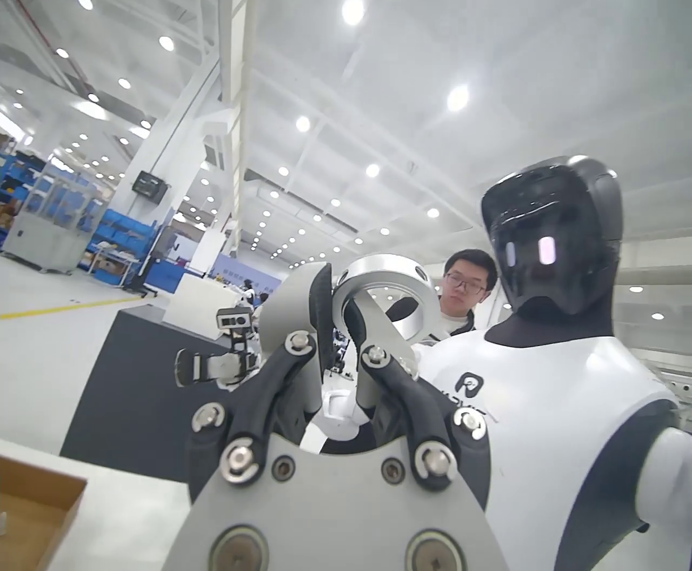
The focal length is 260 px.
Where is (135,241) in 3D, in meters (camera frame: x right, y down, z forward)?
(-4.812, -1.167, 5.975)

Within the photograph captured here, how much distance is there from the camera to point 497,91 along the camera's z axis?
13.399ft

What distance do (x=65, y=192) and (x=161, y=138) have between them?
7.617 feet

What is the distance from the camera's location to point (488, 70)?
151.56 inches

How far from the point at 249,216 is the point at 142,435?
27.639 ft

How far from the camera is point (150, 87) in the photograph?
5.811 meters

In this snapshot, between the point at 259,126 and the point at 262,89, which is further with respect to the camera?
the point at 259,126

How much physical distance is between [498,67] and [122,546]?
5.946m

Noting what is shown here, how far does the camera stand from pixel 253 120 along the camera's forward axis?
21.571 feet

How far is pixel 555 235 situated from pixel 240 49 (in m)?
7.052

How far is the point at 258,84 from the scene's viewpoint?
560.6cm

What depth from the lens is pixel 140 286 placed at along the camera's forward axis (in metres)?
6.323

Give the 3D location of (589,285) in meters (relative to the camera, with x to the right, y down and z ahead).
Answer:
(0.340, -0.007, 0.330)

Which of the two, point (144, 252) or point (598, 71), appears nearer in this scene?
point (598, 71)

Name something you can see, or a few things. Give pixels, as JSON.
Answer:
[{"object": "metal ring", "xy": [378, 272]}]

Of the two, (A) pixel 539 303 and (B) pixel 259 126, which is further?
(B) pixel 259 126

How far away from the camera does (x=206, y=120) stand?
5.905 meters

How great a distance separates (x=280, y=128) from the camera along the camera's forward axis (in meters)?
6.499
